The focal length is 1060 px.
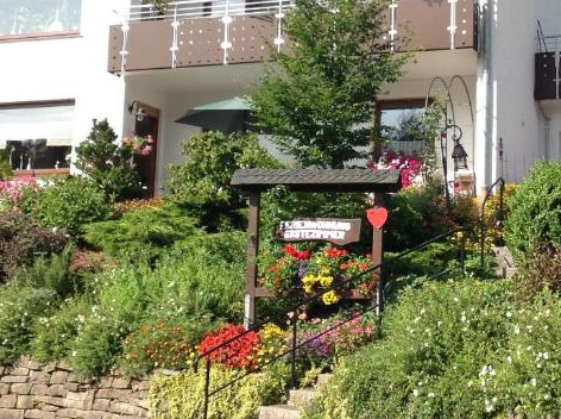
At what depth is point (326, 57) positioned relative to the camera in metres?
15.7

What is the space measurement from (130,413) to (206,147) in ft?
20.7

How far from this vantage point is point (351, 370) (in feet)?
31.6

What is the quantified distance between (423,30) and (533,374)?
9688 millimetres

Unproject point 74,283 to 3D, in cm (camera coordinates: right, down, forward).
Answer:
(-262, 94, 1379)

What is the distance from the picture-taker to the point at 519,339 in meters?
8.66

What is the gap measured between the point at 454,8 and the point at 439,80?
204 cm

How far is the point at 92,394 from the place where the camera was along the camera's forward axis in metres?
11.3

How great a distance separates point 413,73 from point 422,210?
13.0 ft

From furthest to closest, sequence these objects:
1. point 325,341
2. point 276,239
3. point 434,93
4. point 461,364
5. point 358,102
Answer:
point 434,93, point 358,102, point 276,239, point 325,341, point 461,364

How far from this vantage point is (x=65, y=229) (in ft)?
53.7

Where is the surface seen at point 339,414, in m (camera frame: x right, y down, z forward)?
(0.52, 1.79, 9.40)

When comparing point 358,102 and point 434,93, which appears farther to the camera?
point 434,93

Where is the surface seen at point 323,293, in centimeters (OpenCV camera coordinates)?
(48, 90, 1154)

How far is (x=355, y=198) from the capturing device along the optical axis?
14572 mm

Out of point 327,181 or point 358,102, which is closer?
point 327,181

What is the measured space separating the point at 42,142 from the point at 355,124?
24.3 feet

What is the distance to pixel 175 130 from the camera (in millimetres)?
21202

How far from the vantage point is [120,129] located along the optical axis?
783 inches

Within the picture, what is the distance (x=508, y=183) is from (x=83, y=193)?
6.70 metres

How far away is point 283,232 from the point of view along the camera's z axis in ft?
38.3

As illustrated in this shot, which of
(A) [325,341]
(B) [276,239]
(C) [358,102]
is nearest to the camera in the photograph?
(A) [325,341]

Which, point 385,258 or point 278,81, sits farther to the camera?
point 278,81
